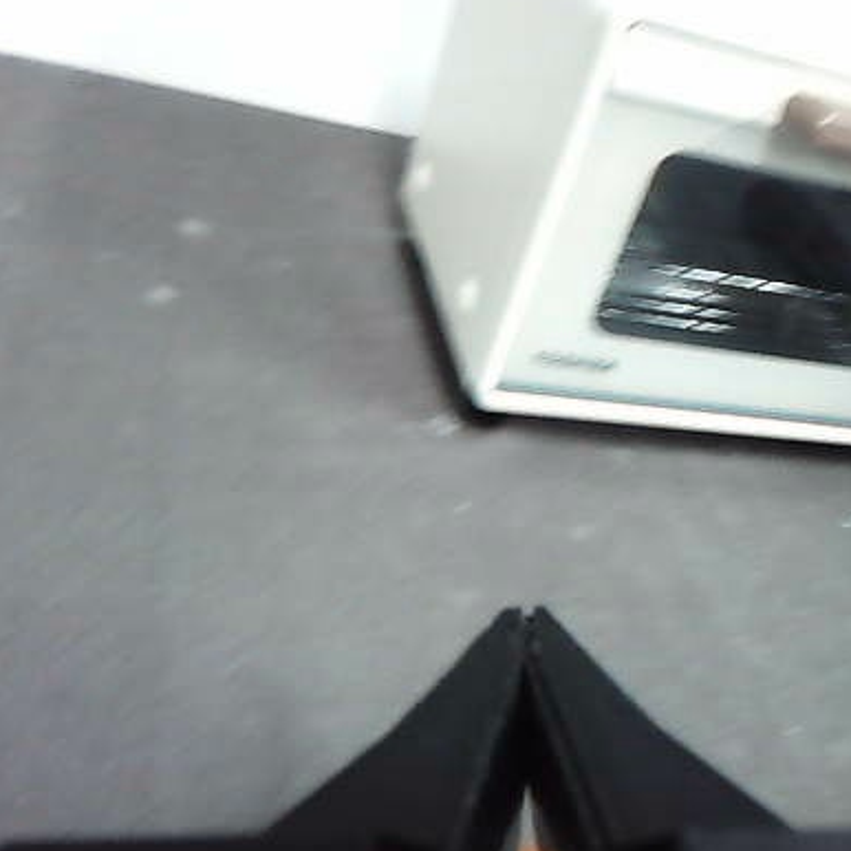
State the gripper-frame displacement from the fingertips to the handle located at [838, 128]. (in centimetres) Return JSON. Positive means right and up and forward. -> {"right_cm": 11.5, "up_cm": 4.9, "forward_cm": 28.3}
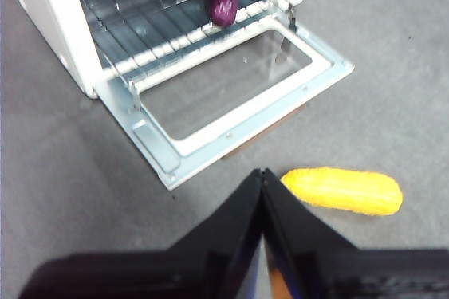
State the gripper-frame displacement from the fingertips to the eggplant located at [222, 11]. (in centimetres) Return JSON. Use signs: + is right and up and forward. -> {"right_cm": -5.3, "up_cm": 2.3, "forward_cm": 39.1}
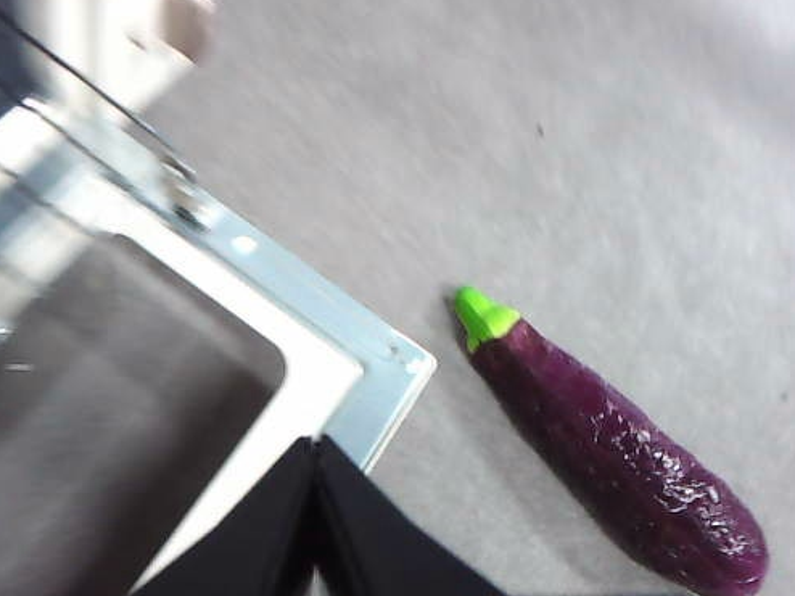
State the gripper-frame displacement from the fingertips to the eggplant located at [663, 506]. (in centimetres) Return JSON. Positive means right and up and forward. -> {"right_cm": 13.9, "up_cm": -10.4, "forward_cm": 14.3}
